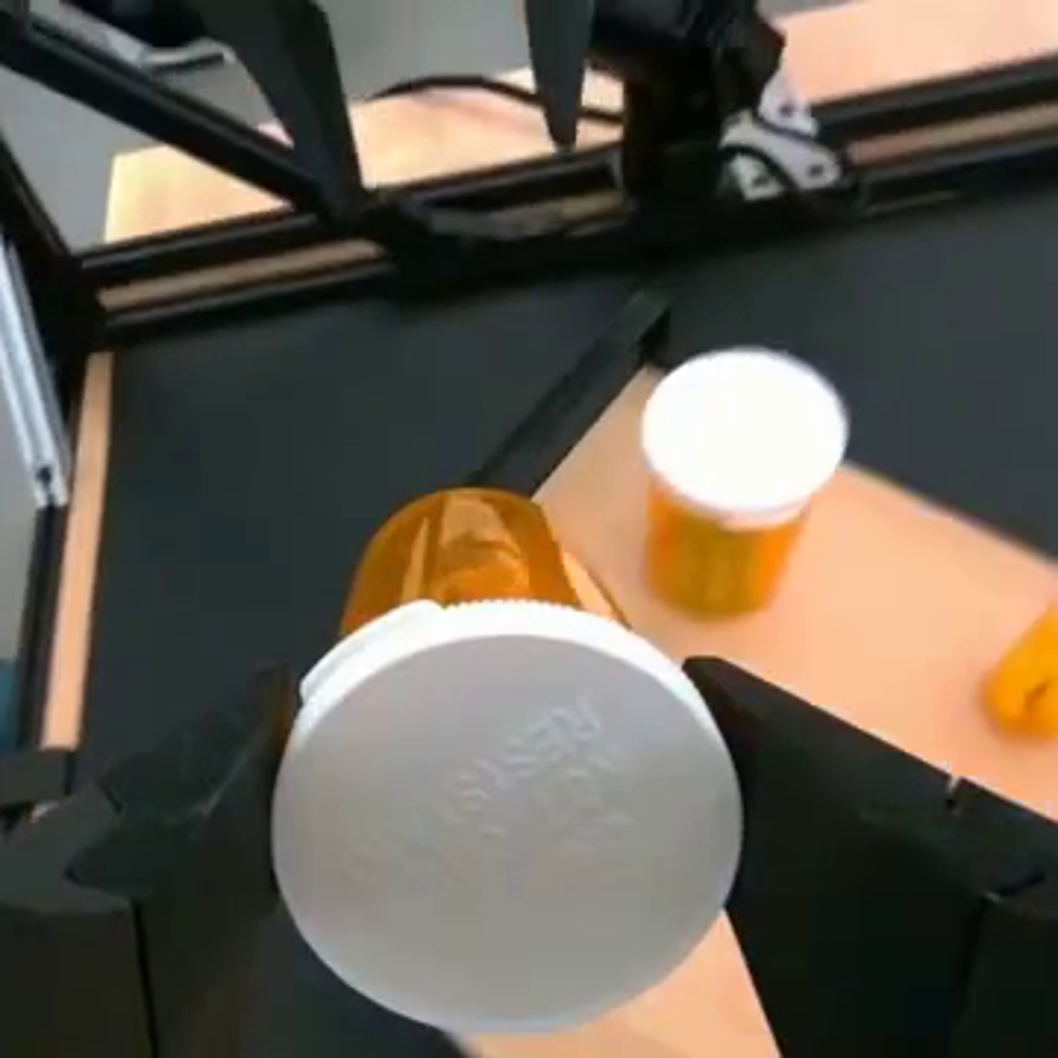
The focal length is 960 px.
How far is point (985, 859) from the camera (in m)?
0.06
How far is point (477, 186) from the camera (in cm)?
55.6
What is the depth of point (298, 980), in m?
0.38
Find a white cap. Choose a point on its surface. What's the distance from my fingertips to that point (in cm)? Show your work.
Where the fingertips would meet: at (484, 697), depth: about 10.9 cm
White cap: at (509, 809), depth: about 8.8 cm
Forward = object depth - fingertip depth = 8.8 - 10.9 = -2.1 cm
Right of the fingertips: about 0.0 cm
Down from the fingertips: about 0.7 cm
Distance = sqrt(forward^2 + right^2 + down^2) = sqrt((-2.1)^2 + 0.0^2 + 0.7^2) = 2.2 cm
